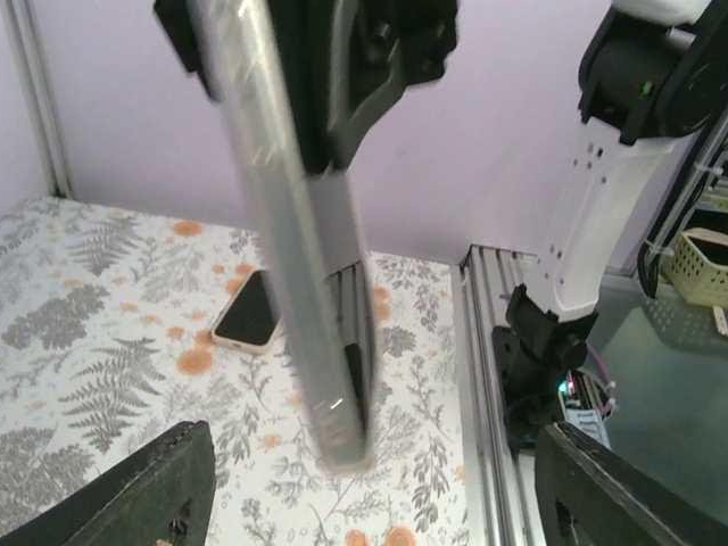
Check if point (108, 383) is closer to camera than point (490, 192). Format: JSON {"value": true}
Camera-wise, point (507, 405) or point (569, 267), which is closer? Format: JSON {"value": "point (569, 267)"}
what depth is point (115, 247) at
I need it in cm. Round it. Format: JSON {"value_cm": 73}
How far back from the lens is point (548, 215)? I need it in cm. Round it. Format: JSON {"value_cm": 83}
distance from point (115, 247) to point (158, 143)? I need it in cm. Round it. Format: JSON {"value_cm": 19}
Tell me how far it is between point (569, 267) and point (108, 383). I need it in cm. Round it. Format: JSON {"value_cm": 50}
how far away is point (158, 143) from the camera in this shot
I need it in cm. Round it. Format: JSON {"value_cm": 80}
